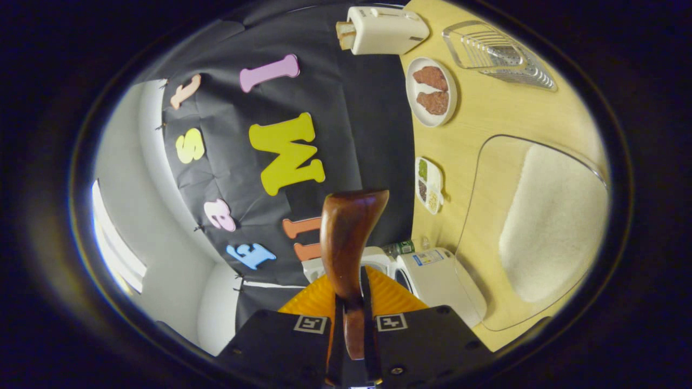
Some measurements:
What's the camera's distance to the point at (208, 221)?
Approximately 0.853 m.
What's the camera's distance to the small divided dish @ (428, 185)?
Approximately 0.497 m.
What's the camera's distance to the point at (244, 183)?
Approximately 0.751 m.
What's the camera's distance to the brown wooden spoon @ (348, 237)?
Approximately 0.080 m.
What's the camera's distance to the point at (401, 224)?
Approximately 0.841 m.
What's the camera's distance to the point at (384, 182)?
Approximately 0.774 m.
